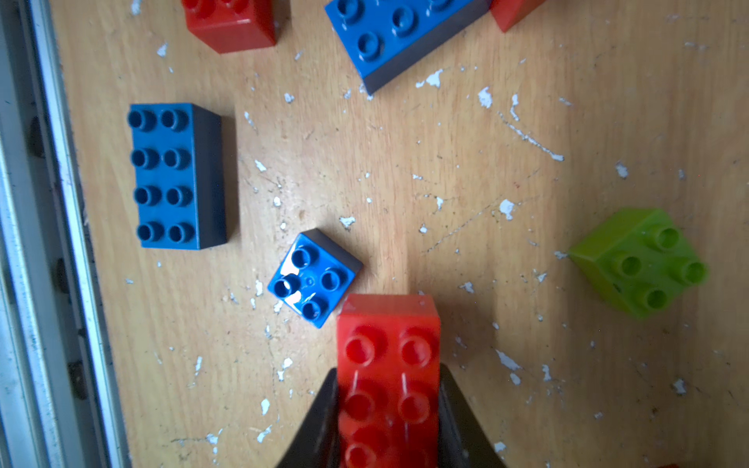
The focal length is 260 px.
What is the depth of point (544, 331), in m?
0.129
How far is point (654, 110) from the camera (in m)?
0.113
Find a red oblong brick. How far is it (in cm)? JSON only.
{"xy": [387, 336], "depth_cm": 7.6}
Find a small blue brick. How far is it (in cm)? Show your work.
Location: (314, 277)
Edges: (290, 307), (336, 245)
Span in pixels = sqrt((336 - 290)**2 + (307 - 245)**2) = 77 px
Actual span ~ 3.4 cm
Depth = focal length * actual span / span in pixels = 260 * 3.4 / 77 = 11.5 cm
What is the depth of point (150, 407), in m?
0.161
